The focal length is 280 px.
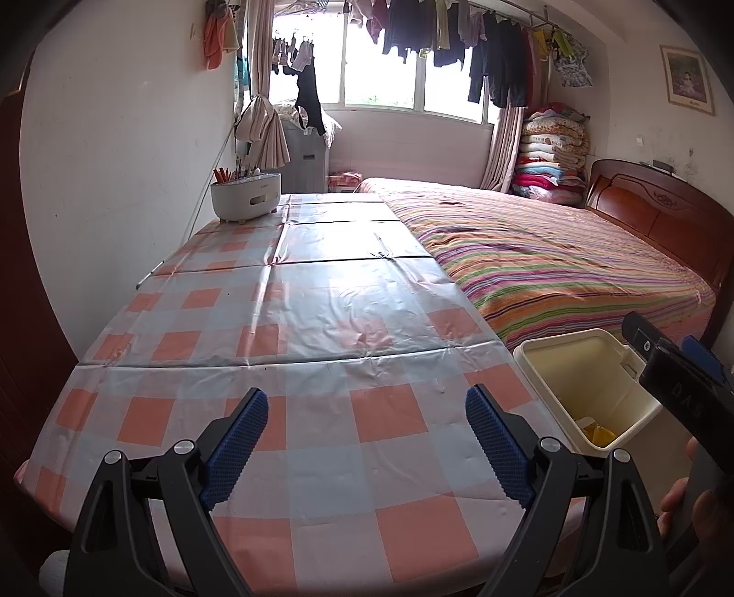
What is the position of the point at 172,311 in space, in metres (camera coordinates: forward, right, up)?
(0.334, -0.276, 0.001)

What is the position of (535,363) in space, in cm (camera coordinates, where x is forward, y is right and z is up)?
(30.4, 21.1, -6.4)

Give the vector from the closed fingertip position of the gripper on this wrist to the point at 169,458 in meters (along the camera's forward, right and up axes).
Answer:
(-0.070, -0.059, -0.008)

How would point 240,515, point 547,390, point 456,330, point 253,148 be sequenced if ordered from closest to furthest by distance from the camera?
point 240,515, point 547,390, point 456,330, point 253,148

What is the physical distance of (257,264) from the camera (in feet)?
1.539

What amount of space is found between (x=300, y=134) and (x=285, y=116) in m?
0.204

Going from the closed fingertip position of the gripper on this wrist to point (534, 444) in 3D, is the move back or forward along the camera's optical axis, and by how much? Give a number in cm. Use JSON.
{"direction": "back", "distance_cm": 5.9}

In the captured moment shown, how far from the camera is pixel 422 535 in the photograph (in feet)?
0.453

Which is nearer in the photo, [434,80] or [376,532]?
[376,532]

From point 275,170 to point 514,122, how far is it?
2402mm

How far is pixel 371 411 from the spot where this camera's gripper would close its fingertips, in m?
0.109

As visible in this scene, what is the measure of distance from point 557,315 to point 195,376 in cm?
54.0

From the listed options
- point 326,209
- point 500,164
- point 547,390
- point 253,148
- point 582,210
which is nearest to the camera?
point 547,390

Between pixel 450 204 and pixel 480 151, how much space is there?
7.308 feet

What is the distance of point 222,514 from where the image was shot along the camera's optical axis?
0.137m

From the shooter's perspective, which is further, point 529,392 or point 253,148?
point 253,148

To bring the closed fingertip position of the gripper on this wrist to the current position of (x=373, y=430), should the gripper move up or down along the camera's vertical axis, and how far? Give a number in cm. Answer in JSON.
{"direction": "down", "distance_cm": 5.9}

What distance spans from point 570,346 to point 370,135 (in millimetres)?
2706

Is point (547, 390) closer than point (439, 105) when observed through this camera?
Yes

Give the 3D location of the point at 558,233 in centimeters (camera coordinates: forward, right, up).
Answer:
(82.0, 69.4, 28.6)

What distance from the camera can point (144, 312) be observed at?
1.069 feet

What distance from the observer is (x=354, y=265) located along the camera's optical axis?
0.475 meters

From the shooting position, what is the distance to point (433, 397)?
24.2 cm

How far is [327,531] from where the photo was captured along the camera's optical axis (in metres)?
0.140

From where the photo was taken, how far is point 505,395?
239 millimetres

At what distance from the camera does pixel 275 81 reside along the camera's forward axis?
4.870ft

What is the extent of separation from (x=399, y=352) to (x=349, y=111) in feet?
8.964
